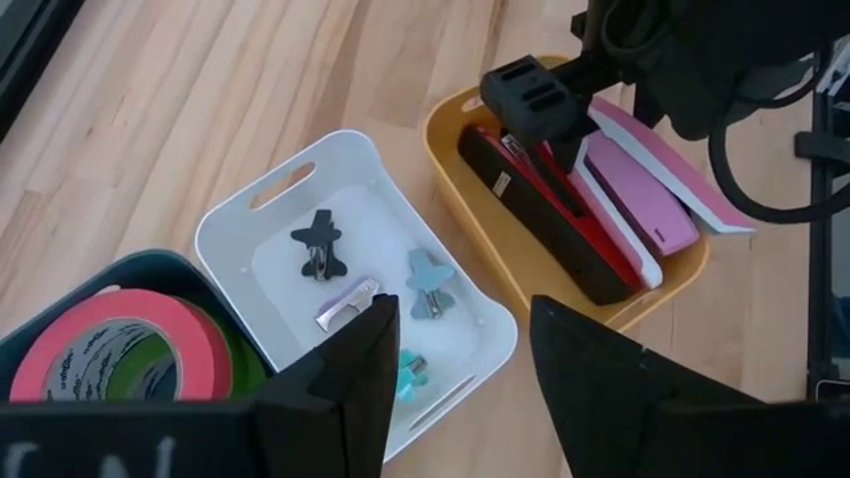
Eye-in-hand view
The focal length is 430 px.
If the camera pans steadily, which direction, right or left, keeps the white bin at (x=253, y=211) in view the longest?
=> Left
When the teal bin at (x=81, y=291) is dragged toward the photo's centre, which side of it trails, right or left?
=> Left
